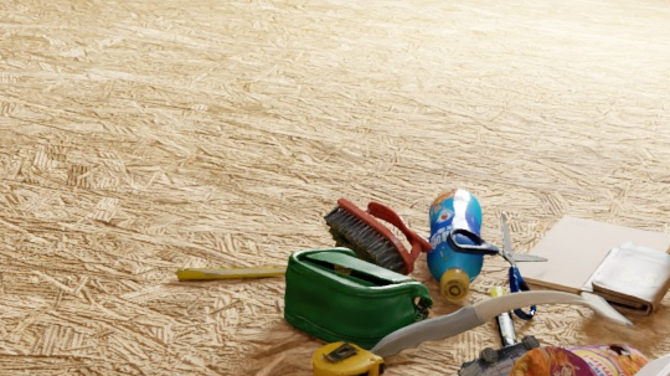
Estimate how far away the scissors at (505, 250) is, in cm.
124.0
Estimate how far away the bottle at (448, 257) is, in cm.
127.7
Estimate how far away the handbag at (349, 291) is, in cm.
115.4
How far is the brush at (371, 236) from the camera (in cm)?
126.4
